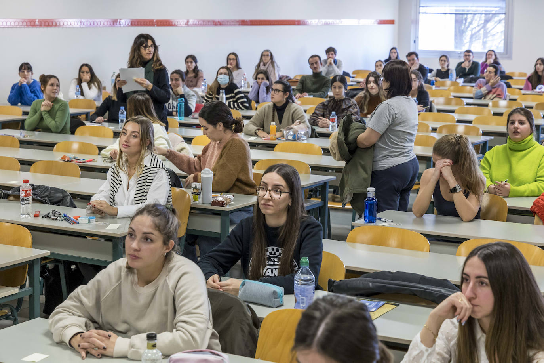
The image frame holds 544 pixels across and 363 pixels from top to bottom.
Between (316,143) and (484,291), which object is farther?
(316,143)

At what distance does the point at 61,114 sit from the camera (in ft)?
22.7

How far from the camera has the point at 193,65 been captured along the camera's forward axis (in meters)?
11.3

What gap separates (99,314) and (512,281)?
1.44m

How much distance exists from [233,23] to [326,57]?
3894 mm

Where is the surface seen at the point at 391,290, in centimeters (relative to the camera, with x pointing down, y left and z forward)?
(44, -48, 261)

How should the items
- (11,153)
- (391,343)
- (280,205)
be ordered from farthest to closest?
(11,153)
(280,205)
(391,343)

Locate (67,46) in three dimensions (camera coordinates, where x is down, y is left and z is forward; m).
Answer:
(-2.11, 3.19, 10.03)

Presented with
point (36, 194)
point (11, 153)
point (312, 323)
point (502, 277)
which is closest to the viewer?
point (312, 323)

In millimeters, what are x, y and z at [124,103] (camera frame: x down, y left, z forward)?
(-803, 1519, 6645)

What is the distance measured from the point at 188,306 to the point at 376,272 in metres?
1.04

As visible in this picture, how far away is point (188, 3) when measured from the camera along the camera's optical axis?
38.8ft

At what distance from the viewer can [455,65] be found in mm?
18078

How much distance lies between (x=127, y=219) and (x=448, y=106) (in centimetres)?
664

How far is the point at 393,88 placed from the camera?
166 inches

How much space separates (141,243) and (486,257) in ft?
3.90

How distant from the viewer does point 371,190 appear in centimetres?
398

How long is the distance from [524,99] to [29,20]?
301 inches

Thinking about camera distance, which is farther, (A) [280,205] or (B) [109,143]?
(B) [109,143]

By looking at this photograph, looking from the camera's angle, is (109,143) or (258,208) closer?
(258,208)

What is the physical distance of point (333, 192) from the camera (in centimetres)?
633

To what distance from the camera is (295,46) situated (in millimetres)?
14969

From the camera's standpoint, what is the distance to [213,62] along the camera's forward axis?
41.2ft
